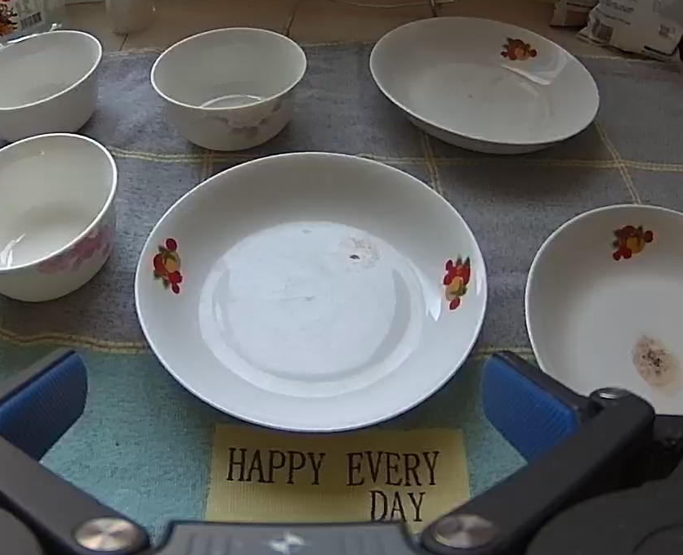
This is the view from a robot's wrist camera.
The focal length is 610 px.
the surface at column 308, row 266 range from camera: 349 mm.
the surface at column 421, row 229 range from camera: 351 mm.
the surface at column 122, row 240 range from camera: 360 mm.
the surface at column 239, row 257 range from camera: 350 mm.
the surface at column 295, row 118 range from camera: 444 mm.
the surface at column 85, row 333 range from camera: 315 mm.
